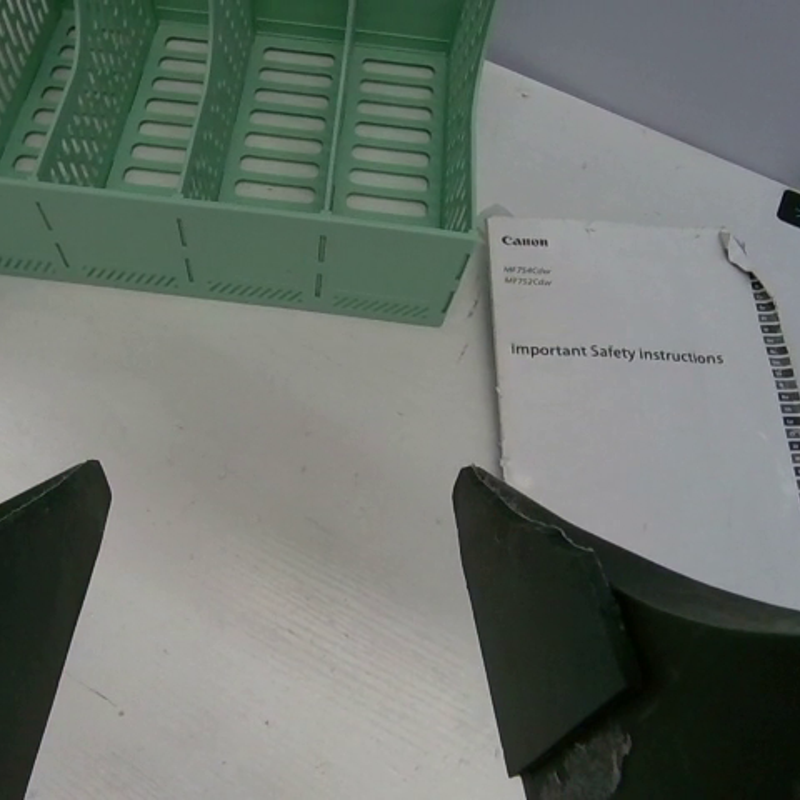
Query: distance gripper fingertips→the booklet at pixel (657, 402)?
Result: 322 millimetres
Query: Am I, at my fingertips, closer than 200 millimetres to the rack at pixel (209, 150)? (yes/no)
Result: no
